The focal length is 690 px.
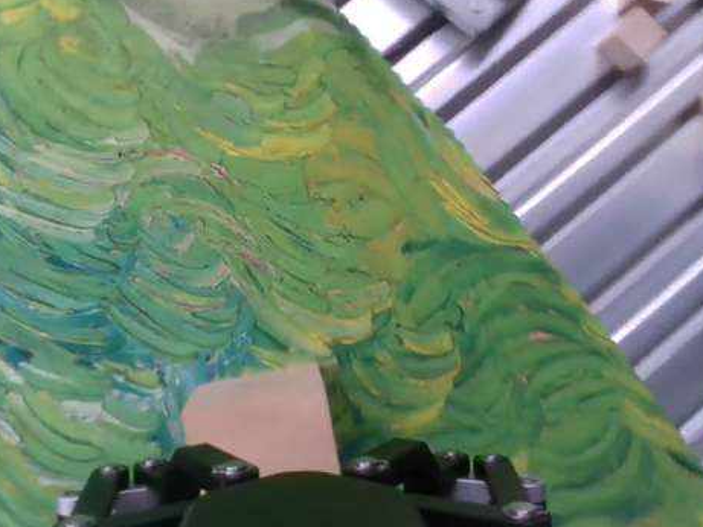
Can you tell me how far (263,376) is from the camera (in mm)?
325

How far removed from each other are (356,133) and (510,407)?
0.522 ft

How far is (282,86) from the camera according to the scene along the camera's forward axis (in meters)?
0.346

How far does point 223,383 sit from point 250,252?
2.60 inches

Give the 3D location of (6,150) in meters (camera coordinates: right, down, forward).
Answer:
(-0.171, -0.056, 0.333)

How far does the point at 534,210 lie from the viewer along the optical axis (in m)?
0.362

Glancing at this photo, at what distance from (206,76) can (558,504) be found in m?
0.278

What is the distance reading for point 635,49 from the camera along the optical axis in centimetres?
35.0

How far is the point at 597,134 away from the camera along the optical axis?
367 mm

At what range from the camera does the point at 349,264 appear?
0.349m

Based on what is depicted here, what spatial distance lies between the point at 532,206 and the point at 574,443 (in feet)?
0.401

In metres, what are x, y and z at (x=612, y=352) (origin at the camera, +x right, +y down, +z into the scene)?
(0.132, 0.045, 0.361)

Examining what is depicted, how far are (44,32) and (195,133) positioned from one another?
9.0 centimetres

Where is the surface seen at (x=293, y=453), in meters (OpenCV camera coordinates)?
(-0.024, 0.079, 0.287)

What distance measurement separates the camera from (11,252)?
331mm

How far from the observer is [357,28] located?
353mm

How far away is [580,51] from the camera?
367 mm

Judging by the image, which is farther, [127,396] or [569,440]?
[569,440]

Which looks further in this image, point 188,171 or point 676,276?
point 676,276

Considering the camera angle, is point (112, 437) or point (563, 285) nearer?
point (112, 437)

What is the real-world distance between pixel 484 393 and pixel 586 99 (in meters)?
0.161
